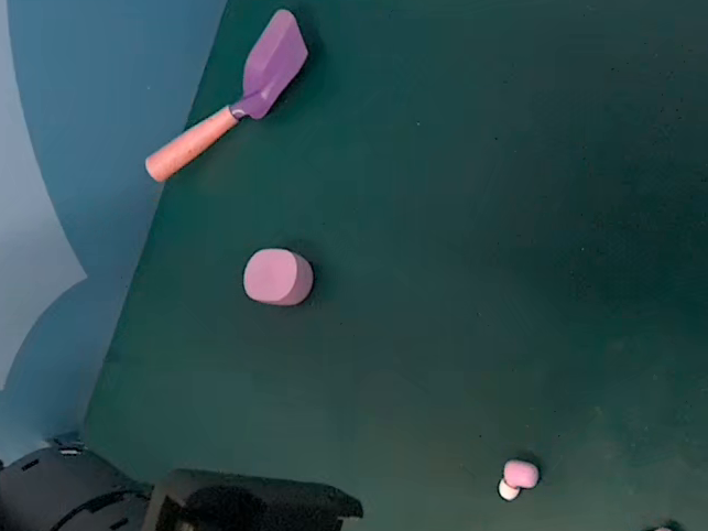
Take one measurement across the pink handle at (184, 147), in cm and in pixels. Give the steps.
Real size ~ 9.8 cm
Opposite edges: (149, 175), (230, 112)
Apparent size = sqrt((230 - 149)**2 + (175 - 112)**2) = 103 px
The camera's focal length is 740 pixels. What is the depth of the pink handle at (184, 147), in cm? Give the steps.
Depth = focal length * real size / apparent size = 740 * 9.8 / 103 = 70.4 cm
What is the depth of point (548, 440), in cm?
46.1
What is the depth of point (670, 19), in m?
0.476
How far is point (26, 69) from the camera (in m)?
0.669
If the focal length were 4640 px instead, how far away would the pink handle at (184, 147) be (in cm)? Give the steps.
Depth = focal length * real size / apparent size = 4640 * 9.8 / 103 = 441.5 cm
